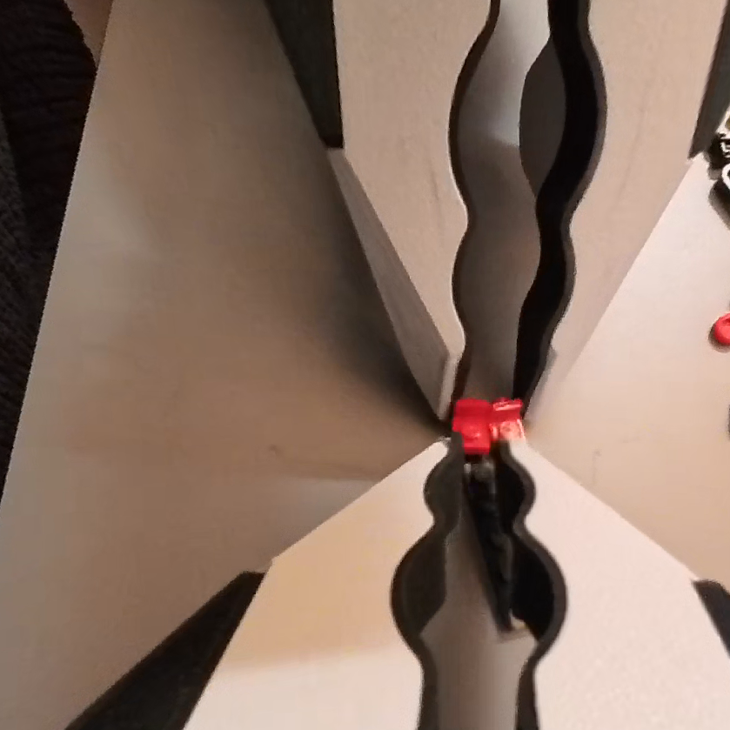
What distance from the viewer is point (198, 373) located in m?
0.17

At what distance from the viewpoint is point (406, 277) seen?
0.456ft

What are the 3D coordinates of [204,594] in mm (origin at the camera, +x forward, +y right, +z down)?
(156, -35, 51)

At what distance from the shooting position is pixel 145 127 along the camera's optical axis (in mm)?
201

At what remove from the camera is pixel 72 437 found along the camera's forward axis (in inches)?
6.71

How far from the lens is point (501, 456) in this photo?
122 millimetres

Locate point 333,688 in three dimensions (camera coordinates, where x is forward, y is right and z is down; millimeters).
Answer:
(74, -3, 36)

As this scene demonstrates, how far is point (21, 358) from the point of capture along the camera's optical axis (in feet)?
0.63

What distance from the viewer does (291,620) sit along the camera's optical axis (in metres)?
0.09

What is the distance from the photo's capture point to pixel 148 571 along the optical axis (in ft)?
0.52

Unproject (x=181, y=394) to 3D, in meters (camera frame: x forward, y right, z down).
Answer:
(0.174, -0.041, 0.009)

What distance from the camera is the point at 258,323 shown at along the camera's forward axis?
180 mm

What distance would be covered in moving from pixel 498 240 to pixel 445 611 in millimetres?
95
